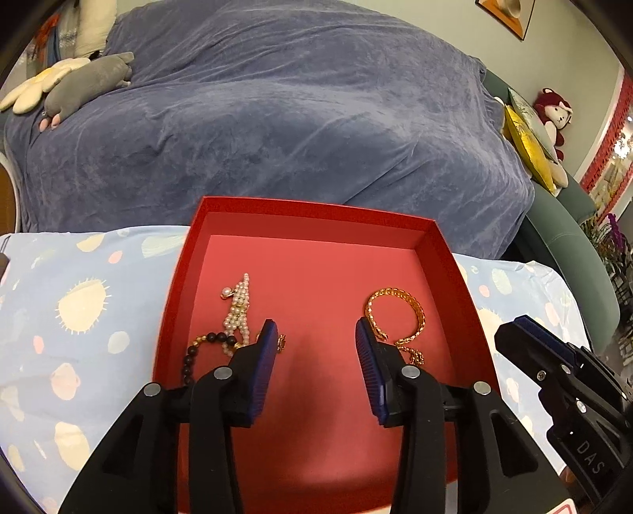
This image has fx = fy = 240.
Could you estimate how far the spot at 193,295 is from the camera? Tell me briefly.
From the viewpoint of this photo, the spot at 193,295 is 185 mm away.

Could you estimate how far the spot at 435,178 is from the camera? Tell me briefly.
From the viewpoint of this photo, the spot at 435,178 is 652 mm away.

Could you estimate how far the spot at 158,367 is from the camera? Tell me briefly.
From the viewpoint of this photo, the spot at 158,367 is 111 mm away.

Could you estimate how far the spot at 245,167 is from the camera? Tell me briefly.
From the viewpoint of this photo, the spot at 245,167 is 566 mm away.

